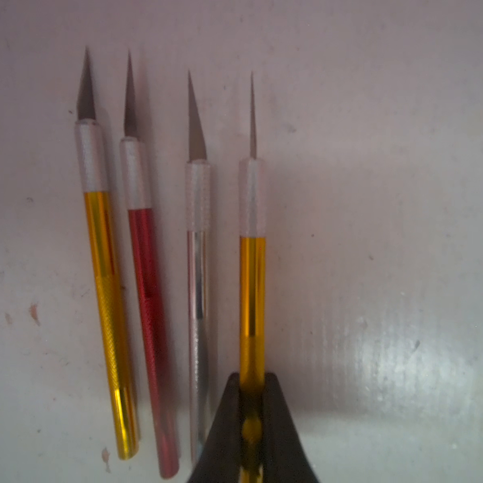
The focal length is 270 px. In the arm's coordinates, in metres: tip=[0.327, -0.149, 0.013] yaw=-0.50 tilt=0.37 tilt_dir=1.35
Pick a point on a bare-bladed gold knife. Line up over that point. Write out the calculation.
Bare-bladed gold knife: at (252, 283)
Spot straight below the gripper: (249, 390)
Error right in the picture: about 0.001 m
Error up in the picture: about 0.038 m
Picture right, in the arm's axes = (cos(yaw), sin(yaw)) = (cos(-0.50), sin(-0.50)) = (0.878, -0.479)
Picture up, in the arm's axes = (-sin(yaw), cos(yaw)) = (0.479, 0.878)
Move = error right * picture right + error up * picture up = 0.001 * (0.878, -0.479) + 0.038 * (0.479, 0.878) = (0.019, 0.033) m
Target = tip + move = (0.327, -0.149) + (0.019, 0.033) = (0.346, -0.116) m
Distance to move = sqrt(0.019^2 + 0.033^2) = 0.038 m
Lined up before moving (within 0.02 m)? 0.038 >= 0.02, so no
